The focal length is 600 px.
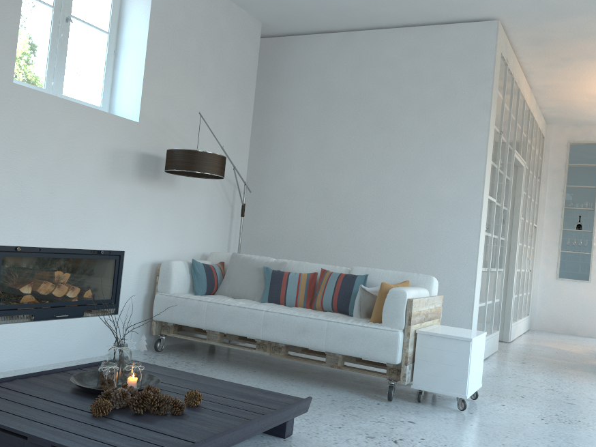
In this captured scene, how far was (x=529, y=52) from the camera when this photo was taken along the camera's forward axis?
633cm

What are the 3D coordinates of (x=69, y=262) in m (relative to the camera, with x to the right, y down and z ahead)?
(-1.62, 0.28, 4.35)

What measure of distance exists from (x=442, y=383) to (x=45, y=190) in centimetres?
295

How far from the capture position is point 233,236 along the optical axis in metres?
6.11

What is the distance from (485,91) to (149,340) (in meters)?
3.71

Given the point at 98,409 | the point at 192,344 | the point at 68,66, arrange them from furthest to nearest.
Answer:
the point at 192,344 > the point at 68,66 > the point at 98,409

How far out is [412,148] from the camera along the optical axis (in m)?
5.79

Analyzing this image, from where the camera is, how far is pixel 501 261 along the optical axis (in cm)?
662

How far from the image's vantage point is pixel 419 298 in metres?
4.15

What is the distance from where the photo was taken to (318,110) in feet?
20.7

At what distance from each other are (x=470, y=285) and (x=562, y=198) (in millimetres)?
4775

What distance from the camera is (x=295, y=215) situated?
6331 millimetres

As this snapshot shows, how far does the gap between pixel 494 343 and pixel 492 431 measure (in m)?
3.14

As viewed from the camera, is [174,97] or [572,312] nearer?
[174,97]

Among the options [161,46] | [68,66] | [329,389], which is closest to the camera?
[329,389]

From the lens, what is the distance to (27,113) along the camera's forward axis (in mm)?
3948

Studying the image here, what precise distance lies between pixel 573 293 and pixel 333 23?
5.84 m

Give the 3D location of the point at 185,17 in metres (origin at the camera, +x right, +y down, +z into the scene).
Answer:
(-0.96, -1.77, 5.24)

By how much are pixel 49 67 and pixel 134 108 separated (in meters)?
0.69

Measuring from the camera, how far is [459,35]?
5.65 m

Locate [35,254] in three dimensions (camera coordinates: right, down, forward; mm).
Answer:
(-1753, 210, 4088)

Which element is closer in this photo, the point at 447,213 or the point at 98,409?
the point at 98,409

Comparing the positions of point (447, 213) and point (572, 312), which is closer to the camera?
point (447, 213)
